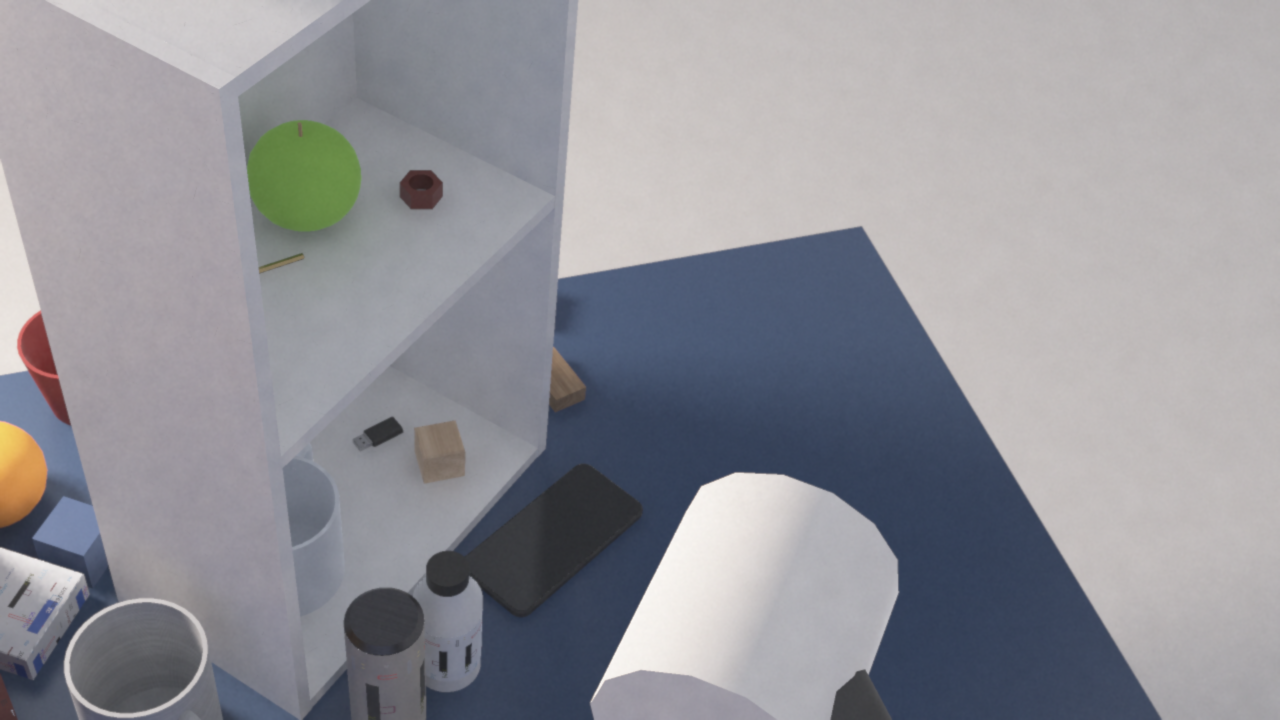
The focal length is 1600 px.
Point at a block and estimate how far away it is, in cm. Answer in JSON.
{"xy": [72, 540], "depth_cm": 118.8}
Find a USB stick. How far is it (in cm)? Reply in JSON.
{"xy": [378, 434], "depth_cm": 131.1}
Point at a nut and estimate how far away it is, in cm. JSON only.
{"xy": [421, 182], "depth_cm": 111.0}
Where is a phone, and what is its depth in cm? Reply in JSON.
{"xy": [552, 539], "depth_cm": 127.0}
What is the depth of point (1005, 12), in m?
2.97
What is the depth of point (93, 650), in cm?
108.0
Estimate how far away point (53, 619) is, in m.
1.16
